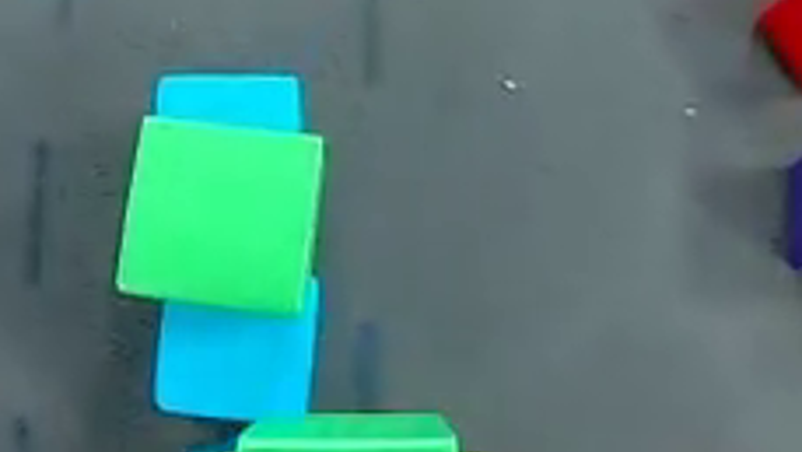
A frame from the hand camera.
- Splitting the image down the middle and listing items per half, on which half's list, left or right, does the green cube near (222, 208) not appear?
1. right
2. left
- 1
- Would the green cube near (222, 208) mostly fit inside a crop of the image's right half?
1. no
2. yes
- 1
